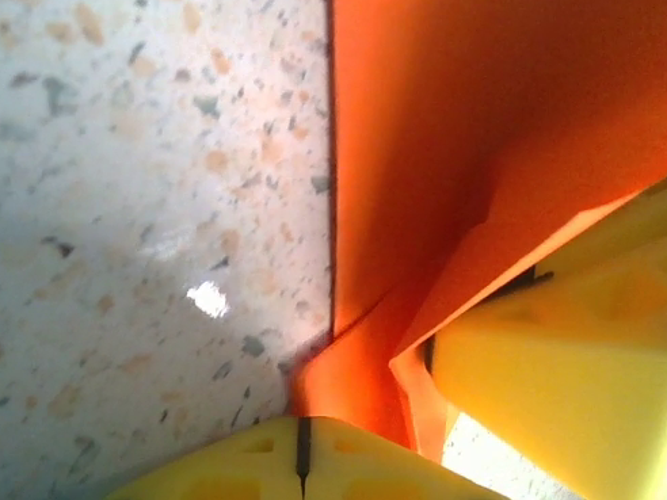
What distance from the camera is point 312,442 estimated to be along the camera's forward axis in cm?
7.8

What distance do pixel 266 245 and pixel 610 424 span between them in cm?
5.6

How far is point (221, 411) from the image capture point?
3.11 inches

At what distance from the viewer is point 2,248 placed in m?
0.049

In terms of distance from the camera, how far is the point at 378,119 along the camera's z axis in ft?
0.269

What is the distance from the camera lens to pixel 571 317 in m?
0.083

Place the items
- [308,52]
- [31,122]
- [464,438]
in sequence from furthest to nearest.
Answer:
[464,438] → [308,52] → [31,122]

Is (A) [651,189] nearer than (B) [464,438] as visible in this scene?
Yes

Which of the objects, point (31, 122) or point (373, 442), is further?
point (373, 442)

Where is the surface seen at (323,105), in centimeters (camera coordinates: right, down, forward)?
(-0.2, -2.0, 7.5)

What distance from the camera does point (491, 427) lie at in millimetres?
92

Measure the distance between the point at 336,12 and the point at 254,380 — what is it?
5.5cm

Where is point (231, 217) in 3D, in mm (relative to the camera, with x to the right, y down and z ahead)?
(-14, -4, 69)

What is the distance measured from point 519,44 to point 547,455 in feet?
0.220

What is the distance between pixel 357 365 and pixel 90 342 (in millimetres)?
52

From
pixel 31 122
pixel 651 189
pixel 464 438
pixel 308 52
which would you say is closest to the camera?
pixel 31 122

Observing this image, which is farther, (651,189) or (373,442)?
(651,189)

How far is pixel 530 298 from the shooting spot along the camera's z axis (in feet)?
0.292

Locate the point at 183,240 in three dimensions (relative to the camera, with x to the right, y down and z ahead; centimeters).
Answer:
(-1.9, -0.1, 6.4)

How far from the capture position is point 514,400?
87mm

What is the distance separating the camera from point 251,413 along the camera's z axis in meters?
0.085

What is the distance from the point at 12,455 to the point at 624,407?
7.9 centimetres

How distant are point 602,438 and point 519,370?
0.57 inches
